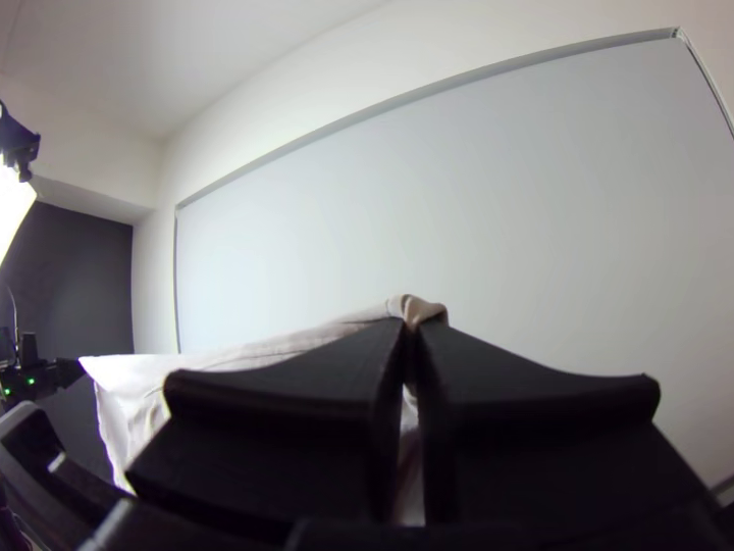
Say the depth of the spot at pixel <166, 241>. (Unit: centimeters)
Around 128 centimeters

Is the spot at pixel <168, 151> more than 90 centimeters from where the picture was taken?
Yes

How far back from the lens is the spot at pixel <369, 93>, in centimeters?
Around 78 centimeters

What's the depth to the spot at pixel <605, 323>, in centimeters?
Around 54 centimeters

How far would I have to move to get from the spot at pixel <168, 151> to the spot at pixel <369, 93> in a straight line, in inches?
Around 45 inches

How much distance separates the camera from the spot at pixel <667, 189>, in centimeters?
Around 47 centimeters

